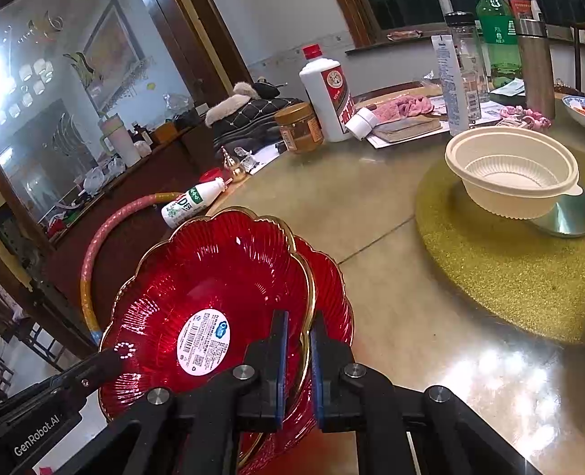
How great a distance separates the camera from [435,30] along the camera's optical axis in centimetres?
107.4

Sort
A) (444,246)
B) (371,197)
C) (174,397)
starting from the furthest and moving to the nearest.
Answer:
(371,197) > (444,246) > (174,397)

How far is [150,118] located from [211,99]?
42.6 centimetres

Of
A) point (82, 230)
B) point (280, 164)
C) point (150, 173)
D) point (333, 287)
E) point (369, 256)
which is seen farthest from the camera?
point (150, 173)

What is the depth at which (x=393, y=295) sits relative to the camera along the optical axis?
0.23 m

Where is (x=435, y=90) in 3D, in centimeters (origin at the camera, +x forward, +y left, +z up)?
(60.4, -38.4, 40.2)

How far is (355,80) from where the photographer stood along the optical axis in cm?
147.0

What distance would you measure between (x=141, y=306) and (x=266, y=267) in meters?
0.11

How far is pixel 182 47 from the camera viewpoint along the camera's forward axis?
1286 millimetres

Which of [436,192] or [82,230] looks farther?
[82,230]

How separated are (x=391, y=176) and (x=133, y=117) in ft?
4.35

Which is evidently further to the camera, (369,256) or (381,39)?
(381,39)

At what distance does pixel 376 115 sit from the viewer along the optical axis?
463 millimetres

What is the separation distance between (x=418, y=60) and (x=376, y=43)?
265 mm

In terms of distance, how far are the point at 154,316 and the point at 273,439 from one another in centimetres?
13.5

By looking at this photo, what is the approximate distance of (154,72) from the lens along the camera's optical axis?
4.012 feet

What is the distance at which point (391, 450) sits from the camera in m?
0.05

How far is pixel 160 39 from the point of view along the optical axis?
1262 mm

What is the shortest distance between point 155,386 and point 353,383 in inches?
5.68

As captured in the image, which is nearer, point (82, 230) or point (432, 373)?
point (432, 373)

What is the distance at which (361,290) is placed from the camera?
0.25 m

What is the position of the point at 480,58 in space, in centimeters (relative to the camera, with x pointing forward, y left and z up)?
(38.5, -38.6, 37.3)

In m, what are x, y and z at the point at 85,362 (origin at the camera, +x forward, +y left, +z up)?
(0.125, 0.130, -0.077)
